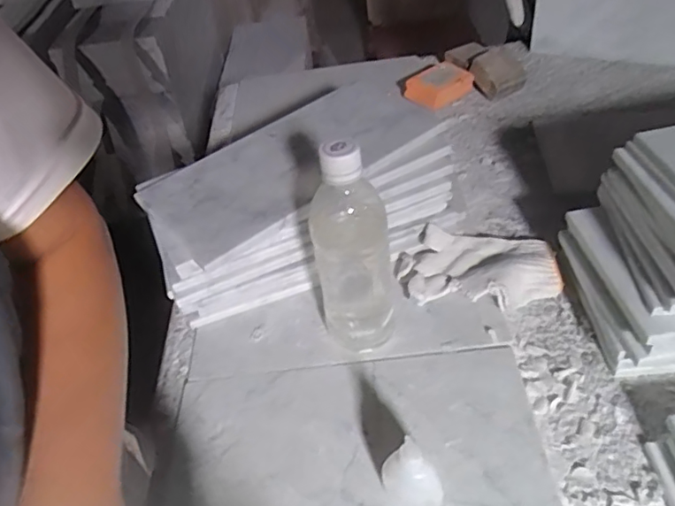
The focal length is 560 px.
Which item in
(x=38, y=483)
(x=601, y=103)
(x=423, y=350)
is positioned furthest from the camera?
(x=601, y=103)

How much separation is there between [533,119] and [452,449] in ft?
1.64

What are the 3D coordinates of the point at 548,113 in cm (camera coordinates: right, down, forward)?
(29.9, -19.8, 78.3)

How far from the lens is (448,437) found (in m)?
0.45

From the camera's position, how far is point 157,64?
65.38 inches

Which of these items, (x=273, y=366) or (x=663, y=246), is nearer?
(x=663, y=246)

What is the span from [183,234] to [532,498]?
1.207ft

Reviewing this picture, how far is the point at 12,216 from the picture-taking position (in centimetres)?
29.4

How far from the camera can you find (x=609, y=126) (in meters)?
0.73

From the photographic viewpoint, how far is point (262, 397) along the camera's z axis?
511mm

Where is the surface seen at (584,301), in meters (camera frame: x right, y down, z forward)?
(0.232, 0.045, 0.518)

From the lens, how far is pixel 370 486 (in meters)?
0.43

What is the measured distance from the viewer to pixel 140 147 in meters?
1.78

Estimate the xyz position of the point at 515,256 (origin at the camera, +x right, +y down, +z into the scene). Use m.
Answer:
(0.184, 0.003, 0.572)

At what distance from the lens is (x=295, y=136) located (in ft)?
2.08

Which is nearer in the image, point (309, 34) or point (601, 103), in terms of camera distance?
point (601, 103)

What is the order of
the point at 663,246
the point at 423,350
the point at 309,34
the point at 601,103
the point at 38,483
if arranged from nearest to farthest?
the point at 38,483 → the point at 663,246 → the point at 423,350 → the point at 601,103 → the point at 309,34

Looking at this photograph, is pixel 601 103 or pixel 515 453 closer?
pixel 515 453

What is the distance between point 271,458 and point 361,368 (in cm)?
11.0

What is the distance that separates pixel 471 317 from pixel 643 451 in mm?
177

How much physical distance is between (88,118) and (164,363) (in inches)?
12.35

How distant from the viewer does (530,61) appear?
950 mm

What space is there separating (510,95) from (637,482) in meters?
0.59
